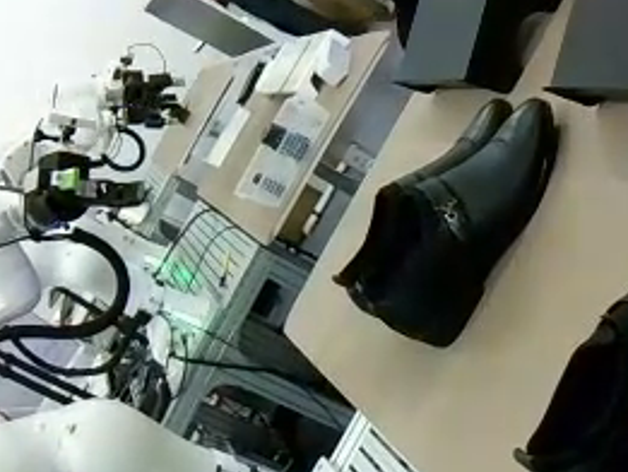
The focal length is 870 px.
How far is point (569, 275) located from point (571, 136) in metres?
0.172

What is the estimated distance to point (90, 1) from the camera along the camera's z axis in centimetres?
456.2

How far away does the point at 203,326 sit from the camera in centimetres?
217.1

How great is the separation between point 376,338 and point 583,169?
318 mm

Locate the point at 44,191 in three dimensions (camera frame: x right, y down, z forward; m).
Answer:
(-0.364, -0.061, 1.144)

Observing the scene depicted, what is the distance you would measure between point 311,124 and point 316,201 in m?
0.239

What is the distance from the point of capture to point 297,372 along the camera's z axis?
2377 mm

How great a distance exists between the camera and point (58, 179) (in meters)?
1.158

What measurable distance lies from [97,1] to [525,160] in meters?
4.185

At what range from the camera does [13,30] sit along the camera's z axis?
4503mm

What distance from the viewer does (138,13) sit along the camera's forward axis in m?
4.667

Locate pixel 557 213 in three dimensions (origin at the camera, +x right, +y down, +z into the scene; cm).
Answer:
(22.0, -2.2, 77.7)

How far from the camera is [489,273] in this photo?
82.9cm

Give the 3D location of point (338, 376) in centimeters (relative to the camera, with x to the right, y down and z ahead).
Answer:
(2.6, 16.4, 101.6)

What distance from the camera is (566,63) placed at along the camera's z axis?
756 mm

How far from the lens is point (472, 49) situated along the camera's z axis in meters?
0.961

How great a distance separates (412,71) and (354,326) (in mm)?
332
